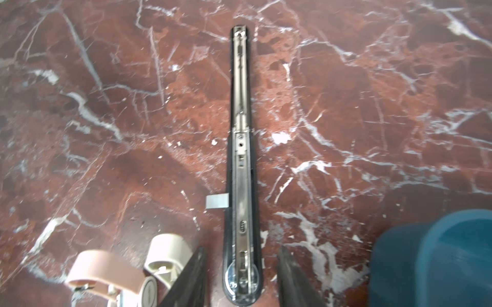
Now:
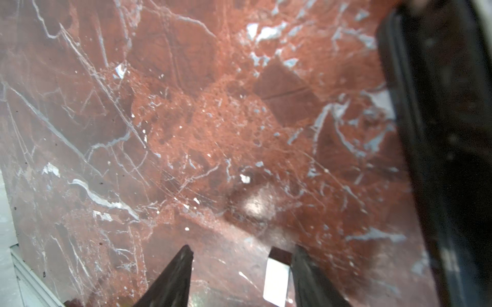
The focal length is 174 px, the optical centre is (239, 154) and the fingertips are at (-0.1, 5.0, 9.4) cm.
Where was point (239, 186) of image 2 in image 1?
[209, 144]
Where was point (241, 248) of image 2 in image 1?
[191, 176]
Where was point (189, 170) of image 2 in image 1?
[184, 127]
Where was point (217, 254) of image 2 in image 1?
[172, 177]
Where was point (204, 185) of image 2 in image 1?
[189, 138]
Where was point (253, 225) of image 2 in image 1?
[205, 165]
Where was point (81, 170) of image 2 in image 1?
[89, 91]
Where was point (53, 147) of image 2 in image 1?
[70, 65]
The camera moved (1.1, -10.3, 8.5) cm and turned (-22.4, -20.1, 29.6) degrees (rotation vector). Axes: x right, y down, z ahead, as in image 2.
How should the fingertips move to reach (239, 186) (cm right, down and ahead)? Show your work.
In image 1: (209, 144)
Lens distortion: small
Without the rotation = (209, 144) rotated by (22.4, 20.1, -29.6) degrees = (249, 75)
Disparity in y = 75 - 186 = -111 px
Pixels from centre = 75 - 154 = -79 px
Depth = (focal length × move down - pixels from centre × move ahead) / disparity = (174 × (-10.3) - (-79) × 8.5) / (-111) = (-1792.2 - (-671.5)) / (-111) = -1120.7 / (-111) = 10.1 cm
Right of the camera ≈ 0.0 cm
Down from the camera ≈ 1.7 cm
Offset = (right, down, depth) - fingertips = (0.0, 1.7, 10.1) - (-0.1, 5.0, 9.4) = (0.1, -3.3, 0.7) cm
Would closing now pinch that exact spot? no
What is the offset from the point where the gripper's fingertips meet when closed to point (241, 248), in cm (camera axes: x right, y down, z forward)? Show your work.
In image 1: (191, 176)
Lens distortion: small
Without the rotation = (191, 176) rotated by (22.4, 20.1, -29.6) degrees = (250, 115)
Disparity in y = 115 - 248 = -133 px
Pixels from centre = 115 - 154 = -39 px
Depth = (focal length × move down - pixels from centre × move ahead) / disparity = (174 × (-10.3) - (-39) × 8.5) / (-133) = (-1792.2 - (-331.5)) / (-133) = -1460.7 / (-133) = 11.0 cm
Right of the camera ≈ 0.1 cm
Down from the camera ≈ 5.6 cm
Offset = (right, down, depth) - fingertips = (0.1, 5.6, 11.0) - (-0.1, 5.0, 9.4) = (0.2, 0.6, 1.6) cm
Would closing now pinch that exact spot? maybe
